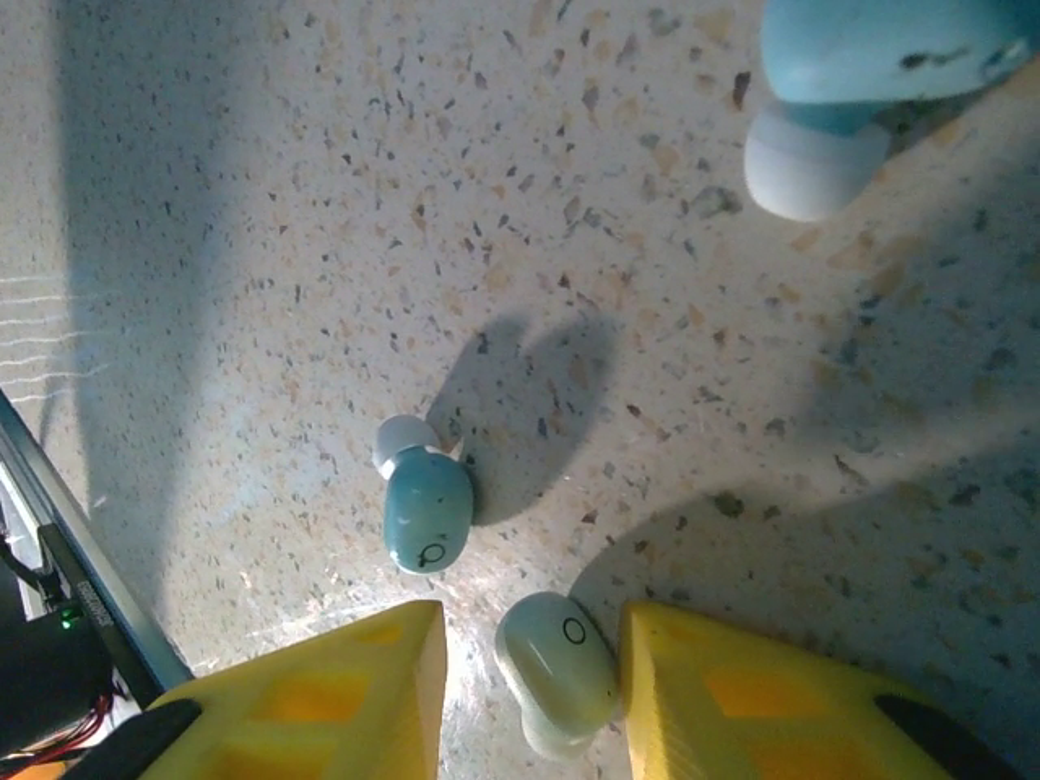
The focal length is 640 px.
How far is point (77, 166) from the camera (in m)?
0.232
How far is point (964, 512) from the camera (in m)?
0.062
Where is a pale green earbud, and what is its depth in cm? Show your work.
Location: (558, 675)
Opposite edges: (511, 691), (611, 653)
Size in the image = sqrt((611 - 511)^2 + (691 - 653)^2) = 107 px
True size ≈ 1.6 cm
Distance from the camera = focal length * true size / size in the image = 640 * 1.6 / 107 = 9.6 cm
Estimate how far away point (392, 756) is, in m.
0.061
